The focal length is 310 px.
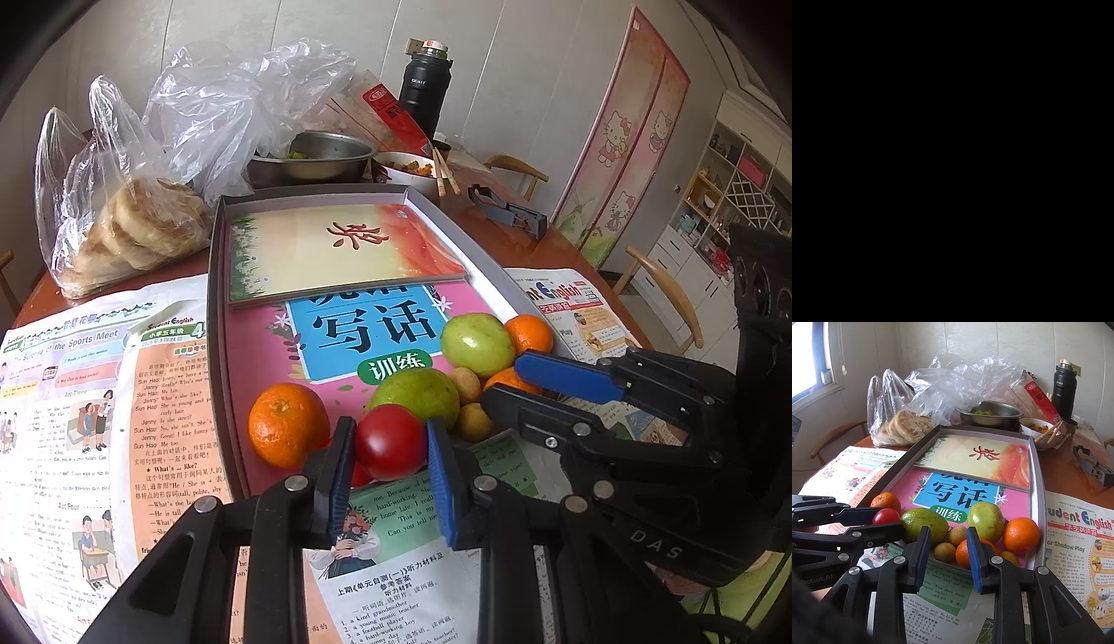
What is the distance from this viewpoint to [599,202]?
1.455m

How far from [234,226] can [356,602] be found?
31.2 centimetres

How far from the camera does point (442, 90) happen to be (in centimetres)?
47.8

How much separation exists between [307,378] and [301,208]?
204 millimetres

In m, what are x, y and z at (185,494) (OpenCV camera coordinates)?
(-0.112, 0.080, 0.121)

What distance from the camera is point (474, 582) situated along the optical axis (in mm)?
121

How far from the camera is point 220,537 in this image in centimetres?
5.7

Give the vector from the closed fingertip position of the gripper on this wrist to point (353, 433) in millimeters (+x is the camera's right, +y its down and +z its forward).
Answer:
(-14, -2, -19)

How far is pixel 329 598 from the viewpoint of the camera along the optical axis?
0.351 ft

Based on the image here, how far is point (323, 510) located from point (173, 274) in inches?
10.38

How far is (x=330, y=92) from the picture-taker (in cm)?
30.8

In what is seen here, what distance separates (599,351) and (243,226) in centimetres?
38.8

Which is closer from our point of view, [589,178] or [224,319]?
[224,319]

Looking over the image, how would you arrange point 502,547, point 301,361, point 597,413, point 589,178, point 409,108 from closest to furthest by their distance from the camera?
point 502,547
point 301,361
point 597,413
point 409,108
point 589,178

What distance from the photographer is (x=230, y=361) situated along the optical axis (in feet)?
0.560

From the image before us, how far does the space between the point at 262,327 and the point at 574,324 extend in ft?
0.999

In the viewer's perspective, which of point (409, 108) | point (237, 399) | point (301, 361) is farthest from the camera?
point (409, 108)

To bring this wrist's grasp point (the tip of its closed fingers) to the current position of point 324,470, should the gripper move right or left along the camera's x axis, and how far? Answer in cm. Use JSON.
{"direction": "left", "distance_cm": 2.0}

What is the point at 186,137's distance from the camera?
0.150 metres

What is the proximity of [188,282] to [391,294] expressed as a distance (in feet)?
0.591

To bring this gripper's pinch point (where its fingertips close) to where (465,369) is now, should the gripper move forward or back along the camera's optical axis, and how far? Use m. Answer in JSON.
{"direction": "forward", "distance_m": 0.046}

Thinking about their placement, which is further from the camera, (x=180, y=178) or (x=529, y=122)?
(x=529, y=122)

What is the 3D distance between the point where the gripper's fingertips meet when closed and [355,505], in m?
0.054

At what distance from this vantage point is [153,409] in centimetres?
14.5

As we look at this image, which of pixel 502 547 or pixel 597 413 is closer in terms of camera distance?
pixel 502 547

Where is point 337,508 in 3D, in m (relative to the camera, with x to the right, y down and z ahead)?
(-0.015, 0.046, 0.077)

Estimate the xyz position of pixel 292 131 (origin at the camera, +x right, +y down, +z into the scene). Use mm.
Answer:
(-109, -236, 261)
